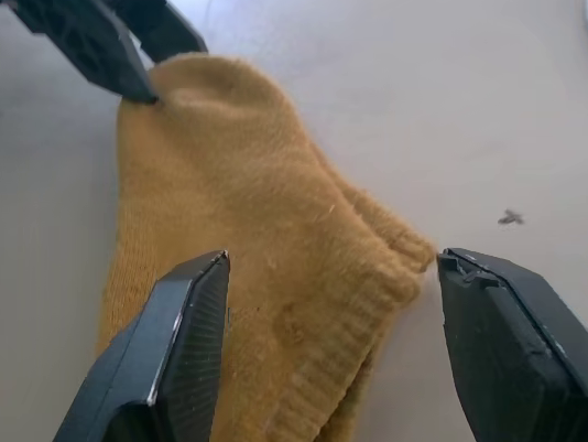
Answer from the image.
Out of the spot at (80, 12) and the spot at (249, 320), which is closer in?
Answer:
The spot at (249, 320).
The spot at (304, 159) and the spot at (109, 81): which is further from the camera?
Answer:
The spot at (109, 81).
Which has more distance from the camera: the spot at (373, 369) or the spot at (349, 104)?
Answer:
The spot at (349, 104).
In this picture, how far from the camera is the spot at (8, 141)?
Answer:
21.8 centimeters.
Kindly provide the distance between the spot at (8, 141) and the spot at (373, 369).
Answer:
21.2 centimeters.
